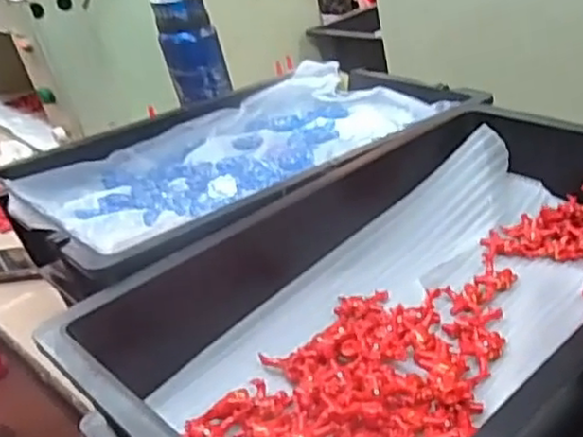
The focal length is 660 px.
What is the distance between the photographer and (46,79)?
3.767 feet

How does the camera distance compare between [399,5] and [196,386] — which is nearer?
[196,386]

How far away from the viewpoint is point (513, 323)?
0.481 metres

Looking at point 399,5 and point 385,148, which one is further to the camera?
point 399,5

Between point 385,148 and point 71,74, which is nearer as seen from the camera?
point 385,148

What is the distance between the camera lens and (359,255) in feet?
1.923

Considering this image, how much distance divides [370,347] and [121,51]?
34.01 inches

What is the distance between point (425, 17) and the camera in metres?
0.907

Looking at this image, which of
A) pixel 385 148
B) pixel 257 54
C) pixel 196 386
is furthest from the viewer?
pixel 257 54

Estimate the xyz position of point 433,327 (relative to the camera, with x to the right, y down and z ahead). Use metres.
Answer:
(0.113, 0.086, 0.501)

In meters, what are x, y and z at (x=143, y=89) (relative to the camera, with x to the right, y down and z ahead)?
(-0.233, -0.215, 1.232)

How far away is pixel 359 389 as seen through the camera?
43.5 cm

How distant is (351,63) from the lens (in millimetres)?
1403

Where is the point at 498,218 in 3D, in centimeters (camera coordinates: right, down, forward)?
(19.8, -0.1, 60.3)

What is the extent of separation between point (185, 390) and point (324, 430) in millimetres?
134

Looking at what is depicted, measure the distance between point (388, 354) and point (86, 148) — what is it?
0.452 metres

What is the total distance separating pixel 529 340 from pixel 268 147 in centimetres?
40.7

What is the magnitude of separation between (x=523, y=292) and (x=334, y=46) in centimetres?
99.9

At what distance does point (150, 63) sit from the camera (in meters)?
1.230

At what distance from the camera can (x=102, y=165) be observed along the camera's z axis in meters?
0.789

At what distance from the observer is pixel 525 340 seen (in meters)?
0.461

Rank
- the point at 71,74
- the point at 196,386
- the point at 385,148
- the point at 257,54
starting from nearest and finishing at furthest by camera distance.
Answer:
the point at 196,386 < the point at 385,148 < the point at 71,74 < the point at 257,54

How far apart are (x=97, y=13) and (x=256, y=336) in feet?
2.520
